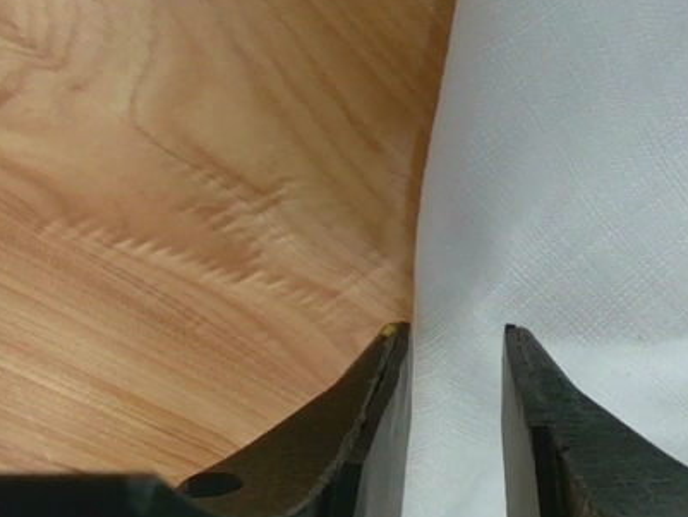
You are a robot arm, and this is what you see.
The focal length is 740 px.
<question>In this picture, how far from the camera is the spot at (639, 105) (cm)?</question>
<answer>Maybe 14.2 centimetres.</answer>
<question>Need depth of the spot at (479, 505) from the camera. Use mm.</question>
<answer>Maybe 217 millimetres.</answer>
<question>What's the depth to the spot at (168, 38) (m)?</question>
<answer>Roughly 0.132 metres from the viewpoint.</answer>
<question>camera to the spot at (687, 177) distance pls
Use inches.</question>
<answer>It's roughly 5.9 inches from the lens.</answer>
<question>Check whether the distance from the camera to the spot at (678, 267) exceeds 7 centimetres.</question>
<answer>yes</answer>
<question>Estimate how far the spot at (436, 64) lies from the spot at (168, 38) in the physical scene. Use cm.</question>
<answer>About 4.7 centimetres.</answer>
